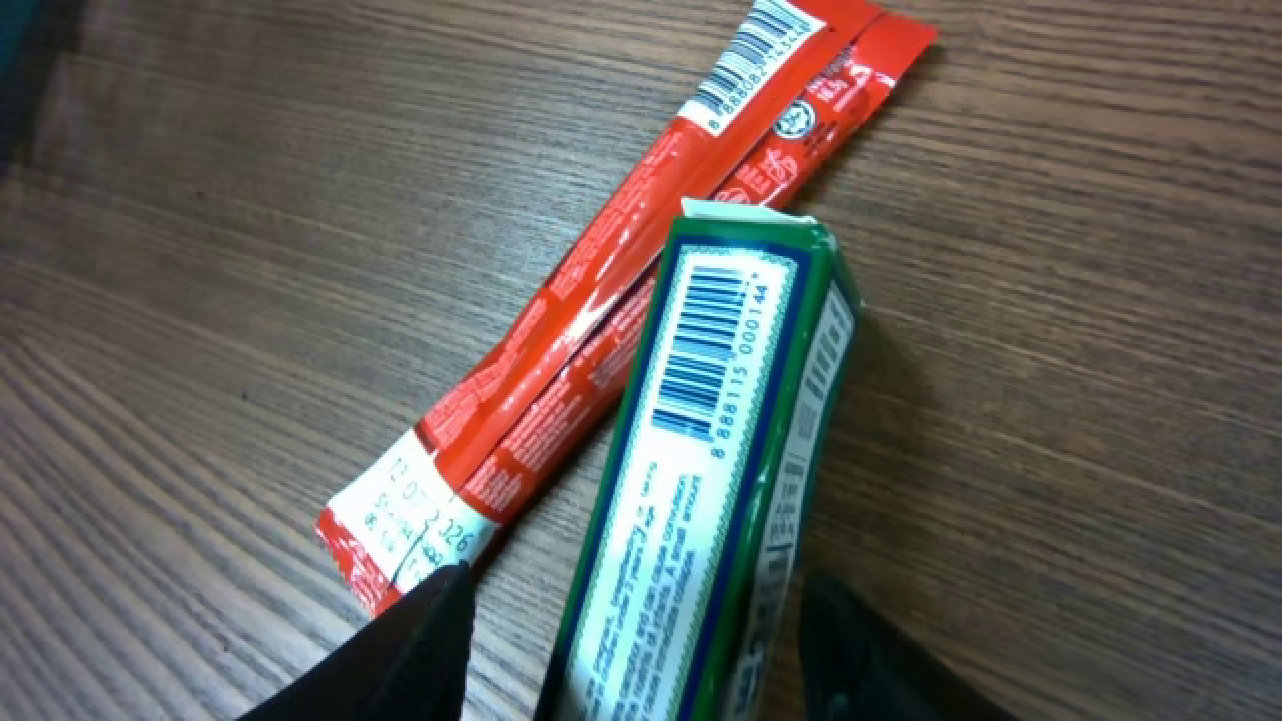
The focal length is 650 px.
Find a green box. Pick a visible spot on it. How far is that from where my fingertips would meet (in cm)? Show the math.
Where the fingertips would meet: at (633, 597), depth: about 9.5 cm
Green box: at (662, 653), depth: about 8.3 cm
Forward = object depth - fingertip depth = 8.3 - 9.5 = -1.2 cm
Right of the fingertips: about 0.4 cm
Down from the fingertips: about 0.3 cm
Total distance = sqrt(forward^2 + right^2 + down^2) = sqrt((-1.2)^2 + 0.4^2 + 0.3^2) = 1.3 cm
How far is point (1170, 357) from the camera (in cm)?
10.2
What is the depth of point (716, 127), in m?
0.123
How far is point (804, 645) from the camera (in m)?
0.091
